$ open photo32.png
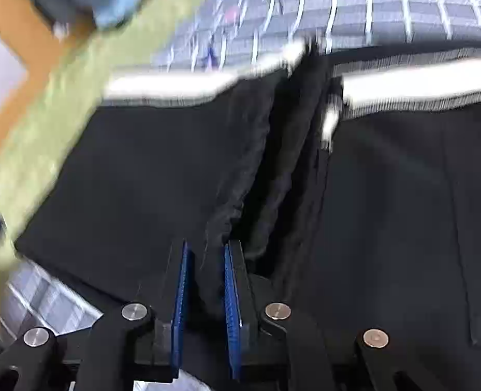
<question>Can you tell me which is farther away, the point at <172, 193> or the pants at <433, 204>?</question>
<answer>The more distant is the point at <172, 193>.</answer>
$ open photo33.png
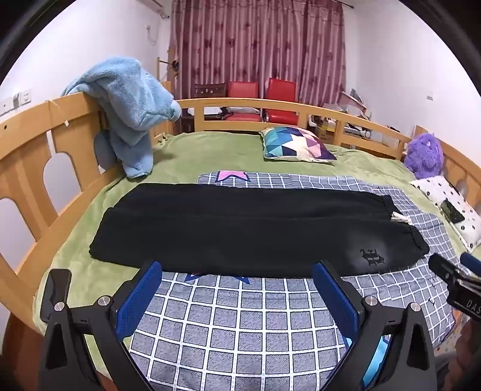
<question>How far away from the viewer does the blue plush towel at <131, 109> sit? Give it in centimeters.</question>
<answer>Somewhere near 47 cm.</answer>
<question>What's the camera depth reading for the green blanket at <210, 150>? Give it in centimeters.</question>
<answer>The green blanket at <210, 150> sits about 90 cm away.</answer>
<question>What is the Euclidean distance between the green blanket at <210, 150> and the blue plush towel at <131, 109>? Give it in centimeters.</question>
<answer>About 48 cm, straight-line.</answer>
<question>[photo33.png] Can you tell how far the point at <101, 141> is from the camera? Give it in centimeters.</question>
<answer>The depth is 55 cm.</answer>
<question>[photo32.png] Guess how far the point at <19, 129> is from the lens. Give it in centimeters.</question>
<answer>It's 51 cm away.</answer>
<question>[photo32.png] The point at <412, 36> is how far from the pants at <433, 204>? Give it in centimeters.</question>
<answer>Just about 18 cm.</answer>
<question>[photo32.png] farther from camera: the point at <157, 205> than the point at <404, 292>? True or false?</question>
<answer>True</answer>
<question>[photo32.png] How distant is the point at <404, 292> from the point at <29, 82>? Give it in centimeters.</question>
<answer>It comes to 75 cm.</answer>
